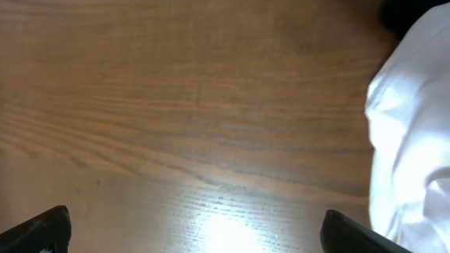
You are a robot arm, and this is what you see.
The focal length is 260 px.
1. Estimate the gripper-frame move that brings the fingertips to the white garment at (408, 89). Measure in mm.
right: 142 millimeters, up: 29 millimeters and forward: 95 millimeters
